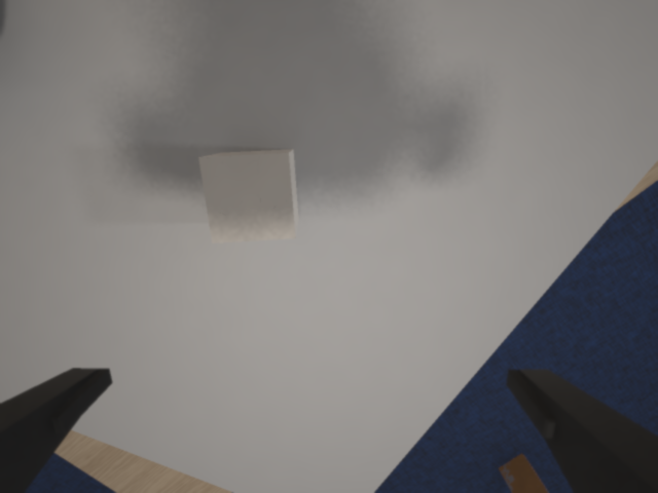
**Question:** Estimate how far from the lens the surface at (x=574, y=312) is. I need it in centimeters.
**Answer:** 133.3 centimetres

**Question:** Relative to the camera, is the surface at (x=197, y=189) nearer than the block located at (x=250, y=195)? True or false?
**Answer:** false

**Question:** Okay, the surface at (x=464, y=43) versus the surface at (x=492, y=328): which one's closer to the camera?
**Answer:** the surface at (x=464, y=43)

